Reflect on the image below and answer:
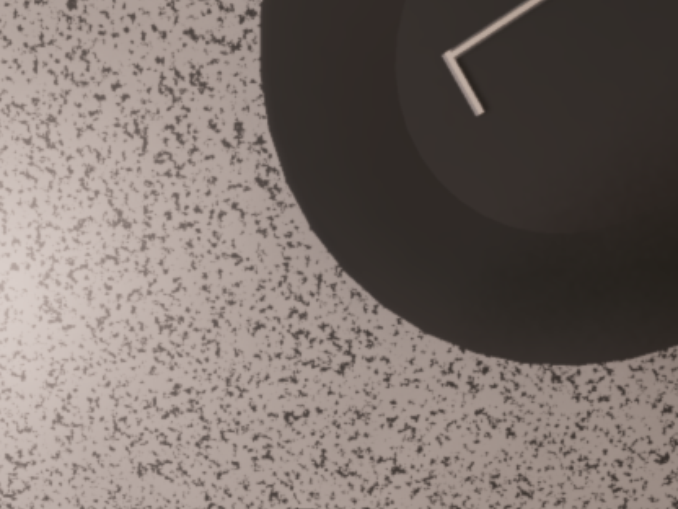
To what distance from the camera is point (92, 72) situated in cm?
23.1

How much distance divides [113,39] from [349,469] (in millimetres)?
174

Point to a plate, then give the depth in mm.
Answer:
(589, 131), 228 mm

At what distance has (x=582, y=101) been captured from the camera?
22.7cm

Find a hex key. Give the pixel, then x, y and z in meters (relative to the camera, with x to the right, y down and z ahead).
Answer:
(510, 18), at (0.055, -0.074, 0.220)

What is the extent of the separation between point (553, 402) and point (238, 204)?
13.5 centimetres

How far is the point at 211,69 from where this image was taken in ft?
0.756

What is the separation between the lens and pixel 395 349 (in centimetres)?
24.4

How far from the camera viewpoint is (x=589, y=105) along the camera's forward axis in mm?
227

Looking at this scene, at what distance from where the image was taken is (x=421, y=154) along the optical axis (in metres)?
0.230

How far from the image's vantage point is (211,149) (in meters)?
0.234

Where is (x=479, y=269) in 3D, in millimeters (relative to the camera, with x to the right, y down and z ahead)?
(48, 5, 229)

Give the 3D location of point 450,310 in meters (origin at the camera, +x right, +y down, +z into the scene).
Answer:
(0.038, 0.019, 0.226)

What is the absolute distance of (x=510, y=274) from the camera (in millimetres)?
229
